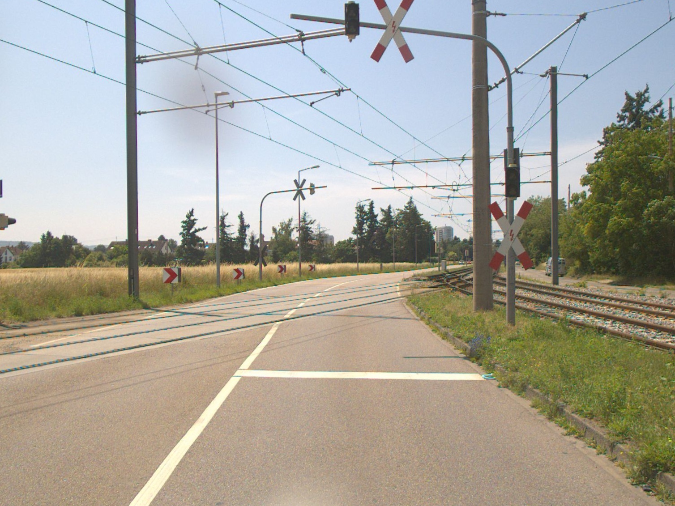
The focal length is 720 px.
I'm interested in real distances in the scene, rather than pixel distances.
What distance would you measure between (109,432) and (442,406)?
3307 mm

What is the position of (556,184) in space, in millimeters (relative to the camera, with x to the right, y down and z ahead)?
(13123, -3884, 43484)

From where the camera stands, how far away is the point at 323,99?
798 inches

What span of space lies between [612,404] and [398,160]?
4019 cm

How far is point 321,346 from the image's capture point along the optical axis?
12.2 metres

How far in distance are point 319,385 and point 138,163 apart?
1614 centimetres

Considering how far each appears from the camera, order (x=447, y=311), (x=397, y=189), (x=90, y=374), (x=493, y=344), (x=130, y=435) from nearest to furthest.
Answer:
(x=130, y=435) < (x=90, y=374) < (x=493, y=344) < (x=447, y=311) < (x=397, y=189)

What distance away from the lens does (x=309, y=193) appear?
140 ft

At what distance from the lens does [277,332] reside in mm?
14175

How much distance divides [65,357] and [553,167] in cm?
3761

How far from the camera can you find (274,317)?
1787 centimetres

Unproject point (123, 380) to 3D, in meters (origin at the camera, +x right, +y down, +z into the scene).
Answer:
(-2.55, 1.44, 8.58)

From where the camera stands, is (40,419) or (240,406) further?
(240,406)

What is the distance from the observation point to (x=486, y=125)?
17.1 m

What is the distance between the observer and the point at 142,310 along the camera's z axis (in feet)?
70.6

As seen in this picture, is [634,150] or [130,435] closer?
[130,435]

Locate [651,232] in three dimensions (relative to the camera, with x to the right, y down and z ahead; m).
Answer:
(20.09, -1.25, 46.52)

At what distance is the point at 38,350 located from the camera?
37.6ft

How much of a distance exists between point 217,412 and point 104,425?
112 centimetres

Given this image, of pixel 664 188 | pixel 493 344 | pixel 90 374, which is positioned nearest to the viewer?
pixel 90 374

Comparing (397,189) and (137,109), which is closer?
(137,109)

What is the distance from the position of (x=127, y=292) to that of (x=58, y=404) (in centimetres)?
1526

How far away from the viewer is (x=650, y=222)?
47.1m
